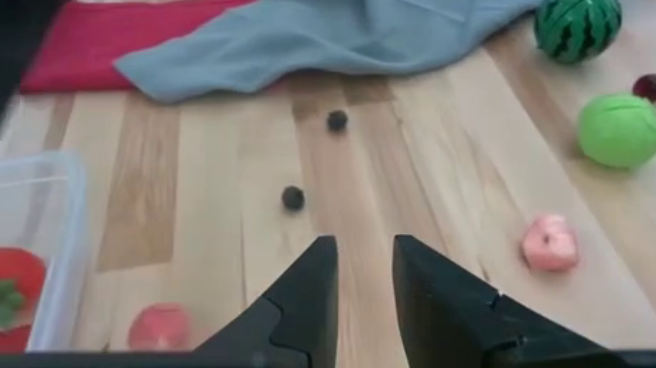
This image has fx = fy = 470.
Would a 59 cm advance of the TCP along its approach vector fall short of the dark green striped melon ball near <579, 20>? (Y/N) N
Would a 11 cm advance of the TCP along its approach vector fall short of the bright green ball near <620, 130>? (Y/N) Y
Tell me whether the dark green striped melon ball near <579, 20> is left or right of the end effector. right
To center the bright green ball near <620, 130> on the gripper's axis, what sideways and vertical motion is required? 17.8 cm right, then 2.2 cm down
